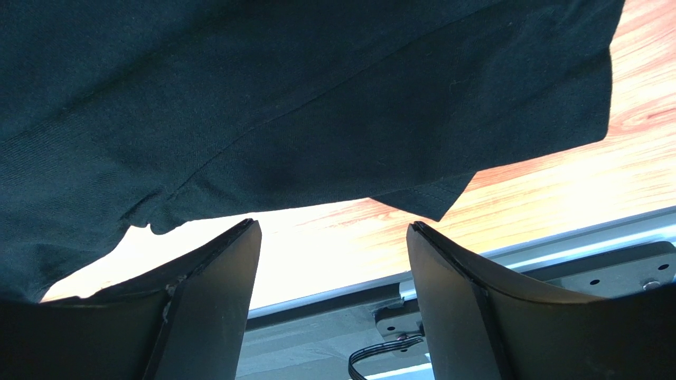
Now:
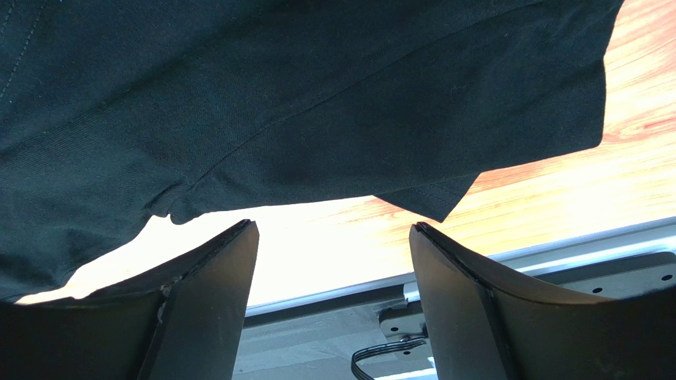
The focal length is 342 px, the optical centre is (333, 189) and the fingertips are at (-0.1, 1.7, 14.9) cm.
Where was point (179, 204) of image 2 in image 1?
[158, 214]
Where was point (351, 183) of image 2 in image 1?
[345, 186]
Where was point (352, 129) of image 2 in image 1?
[344, 130]
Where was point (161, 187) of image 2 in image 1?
[138, 197]
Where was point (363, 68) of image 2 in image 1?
[354, 63]
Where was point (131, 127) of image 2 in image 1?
[98, 135]
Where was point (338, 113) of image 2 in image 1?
[328, 113]
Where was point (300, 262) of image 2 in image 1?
[292, 266]
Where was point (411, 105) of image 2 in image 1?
[407, 102]
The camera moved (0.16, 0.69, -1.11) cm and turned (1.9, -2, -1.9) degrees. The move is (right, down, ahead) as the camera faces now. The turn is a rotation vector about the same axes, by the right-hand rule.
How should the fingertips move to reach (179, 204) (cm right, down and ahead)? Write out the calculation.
Same point in image 1: (158, 214)
Lens distortion: small
Without the rotation = (158, 214) rotated by (-1.9, 2, 1.9) degrees = (171, 219)
Shift in y = 219 - 204 = 15 px
Pixels from centre = 219 - 189 = 30 px
Depth = (focal length * move down - pixels from centre * move ahead) / shift = (342 * 0.69 - 30 * (-1.11)) / 15 = (235.98 - (-33.3)) / 15 = 269.28 / 15 = 18.0 cm
Right of the camera = (x - centre x) * depth / focal length = (179 - 333) * 18.0 / 342 = -8.1 cm
Down from the camera = (y - centre y) * depth / focal length = (204 - 189) * 18.0 / 342 = 0.8 cm
Offset = (right, down, depth) - fingertips = (-8.1, 0.8, 18.0) - (-0.1, 1.7, 14.9) = (-8.0, -0.9, 3.1) cm
Between the fingers? no
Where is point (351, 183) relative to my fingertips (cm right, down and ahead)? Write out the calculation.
Same point in image 1: (345, 186)
Lens distortion: small
Without the rotation = (345, 186) rotated by (-1.9, 2, 1.9) degrees = (357, 198)
Shift in y = 198 - 183 = 15 px
Pixels from centre = 198 - 189 = 9 px
Depth = (focal length * move down - pixels from centre * move ahead) / shift = (342 * 0.69 - 9 * (-1.11)) / 15 = (235.98 - (-9.99)) / 15 = 245.97 / 15 = 16.4 cm
Right of the camera = (x - centre x) * depth / focal length = (351 - 333) * 16.4 / 342 = 0.9 cm
Down from the camera = (y - centre y) * depth / focal length = (183 - 189) * 16.4 / 342 = -0.3 cm
Offset = (right, down, depth) - fingertips = (0.9, -0.3, 16.4) - (-0.1, 1.7, 14.9) = (1.0, -2.0, 1.5) cm
Between the fingers? no
